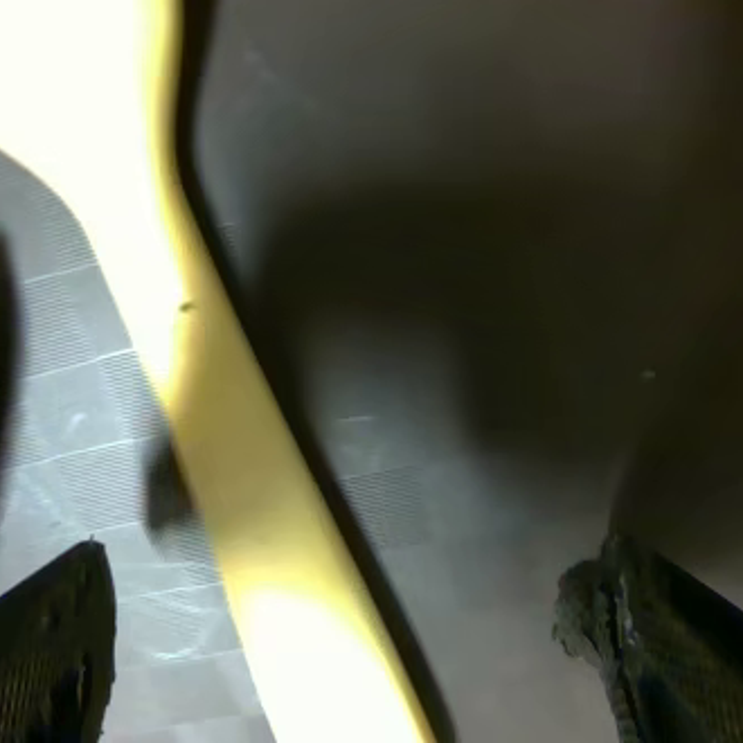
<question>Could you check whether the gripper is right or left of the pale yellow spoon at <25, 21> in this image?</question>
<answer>Right</answer>
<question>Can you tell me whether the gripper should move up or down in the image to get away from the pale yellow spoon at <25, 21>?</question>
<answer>Down</answer>
